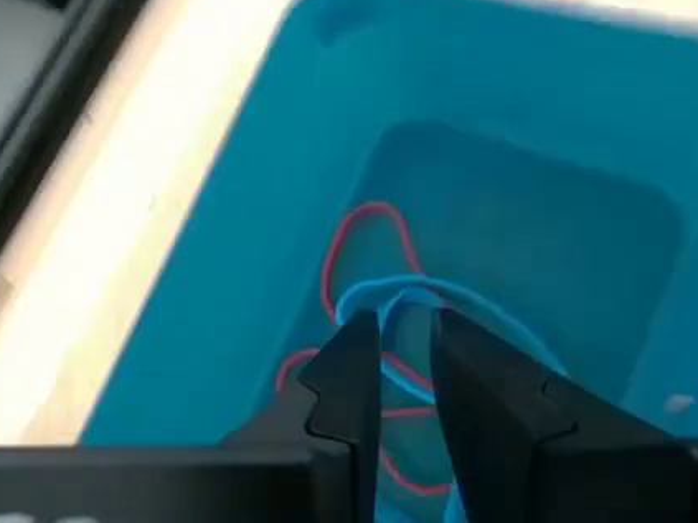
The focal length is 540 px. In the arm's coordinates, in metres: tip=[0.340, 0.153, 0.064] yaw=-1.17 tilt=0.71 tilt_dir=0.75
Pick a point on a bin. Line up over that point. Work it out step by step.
Bin: pixel (231, 309)
Where the gripper would land: (444, 353)
Gap right in the image ≈ -0.060 m
Gap up in the image ≈ 0.013 m
Image right, in the arm's axes = (cos(yaw), sin(yaw)) = (cos(-1.17), sin(-1.17)) = (0.390, -0.921)
Image up, in the arm's axes = (-sin(yaw), cos(yaw)) = (0.921, 0.390)
Move = gap right × image right + gap up × image up = -0.060 × (0.390, -0.921) + 0.013 × (0.921, 0.390) = (-0.011, 0.060) m
Goal = tip + move = (0.340, 0.153) + (-0.011, 0.060) = (0.329, 0.213) m
Length of the move = √((-0.011)² + 0.060²) = 0.061 m
Lined up already (within 0.02 m)? 0.061 ≥ 0.02, so no
